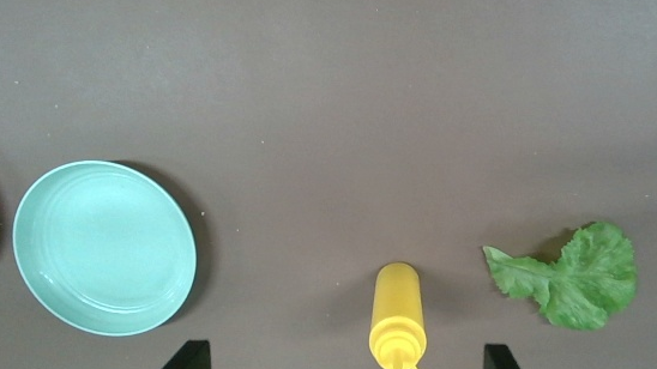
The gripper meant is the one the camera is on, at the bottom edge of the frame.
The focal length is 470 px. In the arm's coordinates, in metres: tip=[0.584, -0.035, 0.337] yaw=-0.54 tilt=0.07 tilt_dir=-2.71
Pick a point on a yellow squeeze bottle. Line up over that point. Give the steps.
Yellow squeeze bottle: pixel (398, 338)
Going straight down, the gripper lands at: (380, 187)
Error right in the image ≈ 0.018 m
Error up in the image ≈ -0.095 m
Image right, in the arm's axes = (cos(yaw), sin(yaw)) = (cos(-0.54), sin(-0.54)) = (0.858, -0.514)
Image up, in the arm's axes = (-sin(yaw), cos(yaw)) = (0.514, 0.858)
Move = error right * image right + error up * image up = 0.018 * (0.858, -0.514) + (-0.095) * (0.514, 0.858) = (-0.033, -0.091) m
Target = tip + move = (0.584, -0.035) + (-0.033, -0.091) = (0.551, -0.126) m
Length of the move = sqrt((-0.033)^2 + (-0.091)^2) = 0.097 m
Lined up to begin with (within 0.02 m)? 0.097 >= 0.02, so no
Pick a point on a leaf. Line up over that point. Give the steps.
Leaf: pixel (590, 284)
Going straight down, the gripper lands at: (380, 187)
Error right in the image ≈ 0.227 m
Error up in the image ≈ -0.106 m
Image right, in the arm's axes = (cos(yaw), sin(yaw)) = (cos(-0.54), sin(-0.54)) = (0.858, -0.514)
Image up, in the arm's axes = (-sin(yaw), cos(yaw)) = (0.514, 0.858)
Move = error right * image right + error up * image up = 0.227 * (0.858, -0.514) + (-0.106) * (0.514, 0.858) = (0.140, -0.208) m
Target = tip + move = (0.584, -0.035) + (0.140, -0.208) = (0.724, -0.243) m
Length of the move = sqrt(0.140^2 + (-0.208)^2) = 0.251 m
Lined up to begin with (within 0.02 m)? 0.251 >= 0.02, so no
